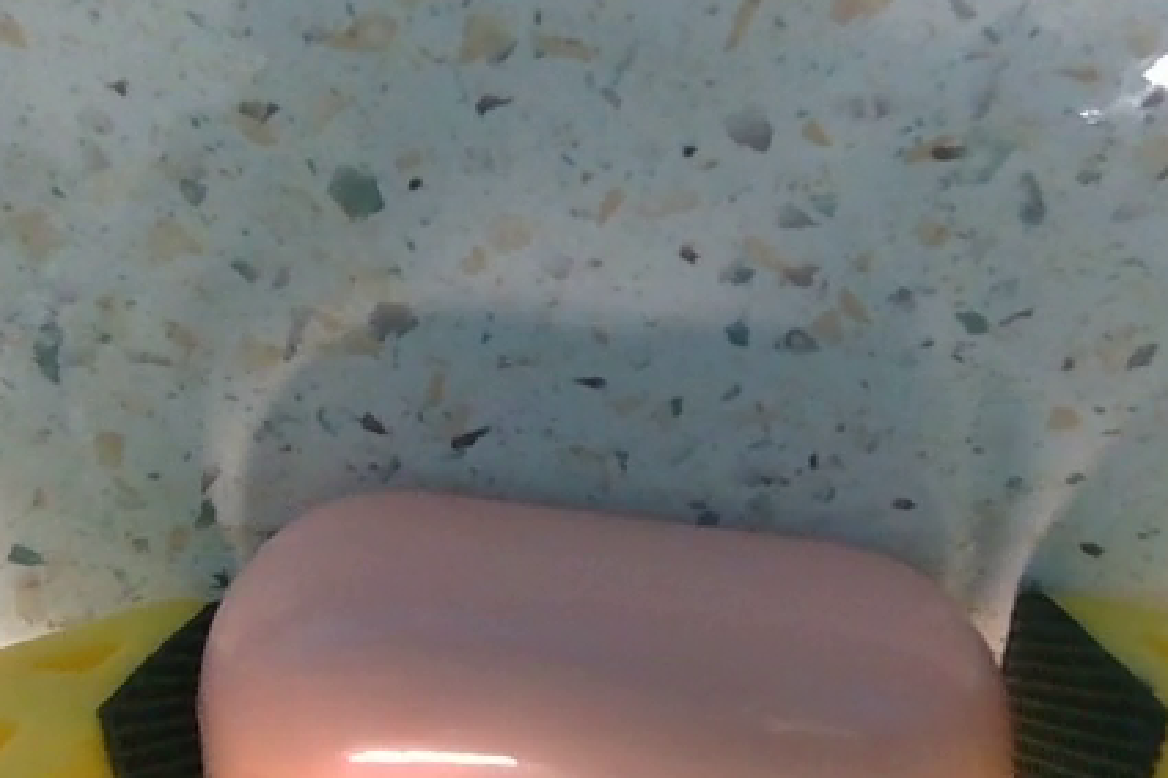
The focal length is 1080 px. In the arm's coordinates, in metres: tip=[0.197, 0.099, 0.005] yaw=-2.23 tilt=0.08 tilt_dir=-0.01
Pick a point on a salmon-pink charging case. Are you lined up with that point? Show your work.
Salmon-pink charging case: at (474, 699)
Where the gripper would land: (624, 655)
Offset right in the image ≈ -0.010 m
Offset up in the image ≈ 0.011 m (measured parallel to the ground, though from here the point appears below the landing spot)
Image right, in the arm's axes = (cos(yaw), sin(yaw)) = (cos(-2.23), sin(-2.23)) = (-0.612, -0.790)
Image up, in the arm's axes = (-sin(yaw), cos(yaw)) = (0.790, -0.612)
Move = offset right × image right + offset up × image up = -0.010 × (-0.612, -0.790) + 0.011 × (0.790, -0.612) = (0.015, 0.001) m
Target = tip + move = (0.197, 0.099) + (0.015, 0.001) = (0.212, 0.100) m
Distance to move = √(0.015² + 0.001²) = 0.015 m
Lined up (within 0.02 m)? 0.015 < 0.02, so yes
